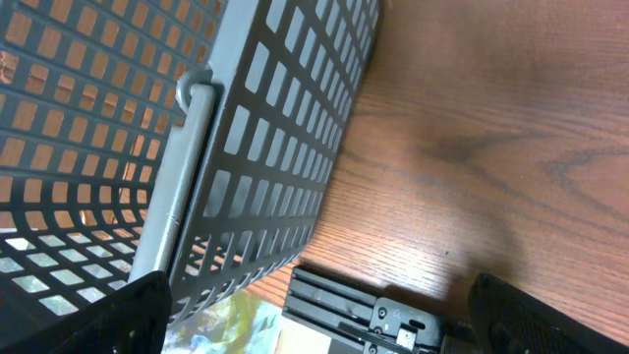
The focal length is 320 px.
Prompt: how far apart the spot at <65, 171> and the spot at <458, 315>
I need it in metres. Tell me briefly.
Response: As the crow flies, the spot at <65, 171> to the spot at <458, 315> is 0.403 metres.

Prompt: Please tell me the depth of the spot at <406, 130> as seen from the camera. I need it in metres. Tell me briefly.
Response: In camera coordinates, the spot at <406, 130> has a depth of 0.368 metres.

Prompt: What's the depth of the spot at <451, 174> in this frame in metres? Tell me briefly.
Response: The distance between the lens and the spot at <451, 174> is 0.344 metres.

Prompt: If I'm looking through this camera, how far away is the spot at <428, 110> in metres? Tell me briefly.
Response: The spot at <428, 110> has a depth from the camera of 0.362 metres.

